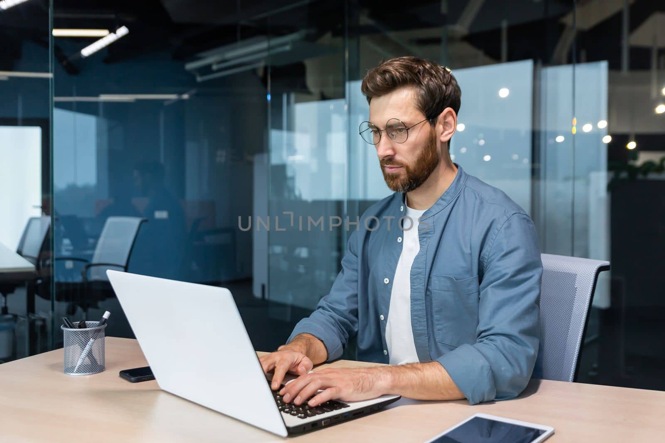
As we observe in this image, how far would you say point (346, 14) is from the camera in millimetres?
4445

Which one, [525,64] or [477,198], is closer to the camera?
[477,198]

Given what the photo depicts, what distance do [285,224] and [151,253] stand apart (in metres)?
1.04

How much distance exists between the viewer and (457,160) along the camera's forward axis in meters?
4.07

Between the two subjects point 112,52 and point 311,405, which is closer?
point 311,405

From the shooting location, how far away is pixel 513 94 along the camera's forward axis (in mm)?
3922

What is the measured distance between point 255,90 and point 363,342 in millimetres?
3098

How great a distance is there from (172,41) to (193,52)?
0.18 m

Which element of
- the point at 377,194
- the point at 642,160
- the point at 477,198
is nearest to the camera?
the point at 477,198

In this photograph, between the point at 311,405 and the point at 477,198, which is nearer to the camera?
the point at 311,405

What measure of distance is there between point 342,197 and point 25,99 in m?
2.25

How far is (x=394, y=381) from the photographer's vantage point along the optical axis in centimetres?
118

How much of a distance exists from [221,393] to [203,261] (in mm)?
3463

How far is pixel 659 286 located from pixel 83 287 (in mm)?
3844

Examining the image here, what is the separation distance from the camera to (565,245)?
12.6 ft

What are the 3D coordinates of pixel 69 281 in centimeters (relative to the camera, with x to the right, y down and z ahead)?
(-181, 41, 391)

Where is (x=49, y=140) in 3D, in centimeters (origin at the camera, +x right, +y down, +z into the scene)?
(-158, -45, 317)

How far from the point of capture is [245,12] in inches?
176

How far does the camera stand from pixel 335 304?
178 centimetres

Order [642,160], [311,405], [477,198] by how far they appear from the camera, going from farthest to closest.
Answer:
1. [642,160]
2. [477,198]
3. [311,405]

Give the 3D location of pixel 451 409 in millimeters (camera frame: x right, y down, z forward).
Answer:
(241, 382, 1154)

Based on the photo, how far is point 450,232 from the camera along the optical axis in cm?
162

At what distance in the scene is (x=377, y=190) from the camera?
4363 millimetres
